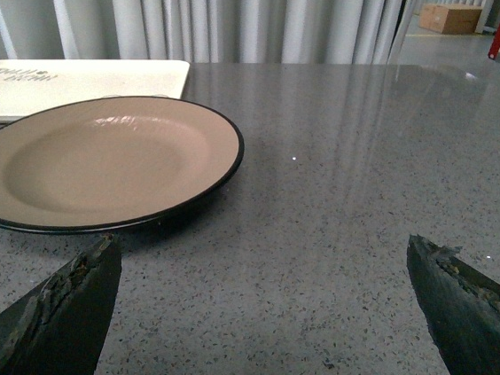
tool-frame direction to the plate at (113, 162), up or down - down
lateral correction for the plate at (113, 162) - left
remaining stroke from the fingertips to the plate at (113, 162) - 207 mm
